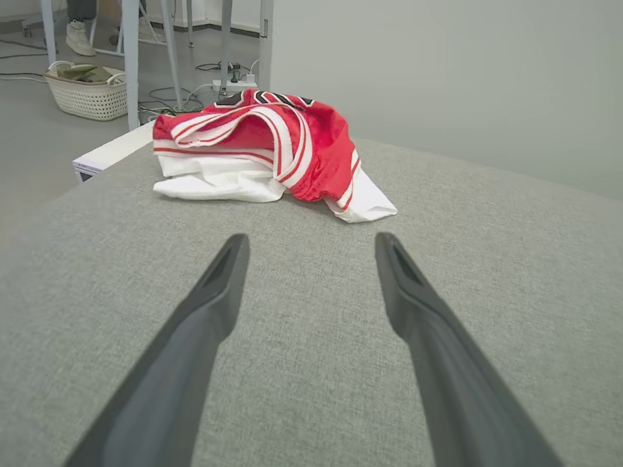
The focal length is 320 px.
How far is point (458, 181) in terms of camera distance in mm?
374

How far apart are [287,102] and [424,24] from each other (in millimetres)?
390

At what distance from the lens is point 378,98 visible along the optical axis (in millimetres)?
647

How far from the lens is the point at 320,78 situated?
661 mm

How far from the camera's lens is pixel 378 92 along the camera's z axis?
640 mm

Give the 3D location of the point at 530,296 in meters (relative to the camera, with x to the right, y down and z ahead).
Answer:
(0.167, 0.048, 0.247)

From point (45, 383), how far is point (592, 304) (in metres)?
0.377

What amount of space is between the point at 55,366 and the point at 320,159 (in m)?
0.256

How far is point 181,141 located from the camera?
0.286 metres

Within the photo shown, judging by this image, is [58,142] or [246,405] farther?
[58,142]

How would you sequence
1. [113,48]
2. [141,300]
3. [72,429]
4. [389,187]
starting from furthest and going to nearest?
[113,48] > [389,187] > [141,300] > [72,429]

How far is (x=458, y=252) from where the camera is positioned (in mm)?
275

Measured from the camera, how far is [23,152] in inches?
38.66

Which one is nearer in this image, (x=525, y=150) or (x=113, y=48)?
(x=525, y=150)

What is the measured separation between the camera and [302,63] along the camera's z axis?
25.91 inches

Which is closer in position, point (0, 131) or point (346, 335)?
point (346, 335)

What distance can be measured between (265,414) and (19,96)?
1860mm

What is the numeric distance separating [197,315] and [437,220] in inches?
10.95

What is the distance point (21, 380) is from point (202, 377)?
18.1cm

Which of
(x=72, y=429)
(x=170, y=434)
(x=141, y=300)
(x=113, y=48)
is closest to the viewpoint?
(x=170, y=434)

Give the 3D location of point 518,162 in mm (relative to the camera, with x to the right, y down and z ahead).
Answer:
(410, -142, 631)

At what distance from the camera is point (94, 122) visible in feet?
3.870

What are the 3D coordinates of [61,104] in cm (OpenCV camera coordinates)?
(-97.6, -50.3, 115.2)
